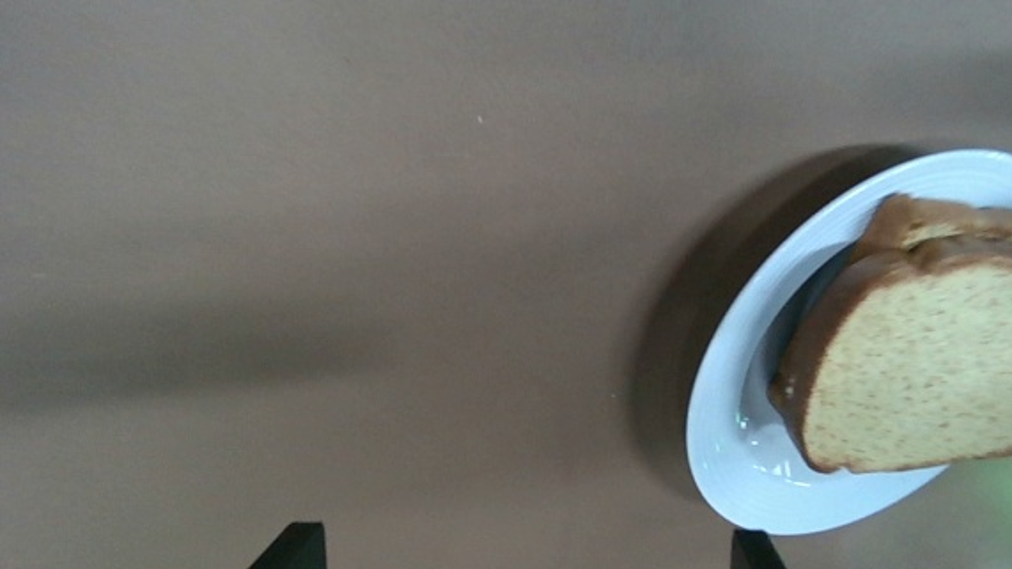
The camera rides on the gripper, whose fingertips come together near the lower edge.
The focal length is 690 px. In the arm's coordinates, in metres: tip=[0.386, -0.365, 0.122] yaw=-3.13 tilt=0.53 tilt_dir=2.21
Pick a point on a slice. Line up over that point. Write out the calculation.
Slice: at (927, 360)
Where the gripper would land: (435, 309)
Error right in the image ≈ 0.195 m
Error up in the image ≈ -0.032 m
Image right, in the arm's axes = (cos(yaw), sin(yaw)) = (cos(-3.13), sin(-3.13)) = (-1.000, -0.012)
Image up, in the arm's axes = (-sin(yaw), cos(yaw)) = (0.012, -1.000)
Move = error right * image right + error up * image up = 0.195 * (-1.000, -0.012) + (-0.032) * (0.012, -1.000) = (-0.195, 0.030) m
Goal = tip + move = (0.386, -0.365) + (-0.195, 0.030) = (0.191, -0.335) m
Length of the move = sqrt((-0.195)^2 + 0.030^2) = 0.197 m
Already lined up (within 0.02 m)? 0.197 >= 0.02, so no
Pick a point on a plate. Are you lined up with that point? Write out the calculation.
Plate: at (750, 470)
Where the gripper would land: (435, 309)
Error right in the image ≈ 0.144 m
Error up in the image ≈ -0.115 m
Image right, in the arm's axes = (cos(yaw), sin(yaw)) = (cos(-3.13), sin(-3.13)) = (-1.000, -0.012)
Image up, in the arm's axes = (-sin(yaw), cos(yaw)) = (0.012, -1.000)
Move = error right * image right + error up * image up = 0.144 * (-1.000, -0.012) + (-0.115) * (0.012, -1.000) = (-0.145, 0.113) m
Goal = tip + move = (0.386, -0.365) + (-0.145, 0.113) = (0.241, -0.252) m
Length of the move = sqrt((-0.145)^2 + 0.113^2) = 0.184 m
Lined up (within 0.02 m)? 0.184 >= 0.02, so no
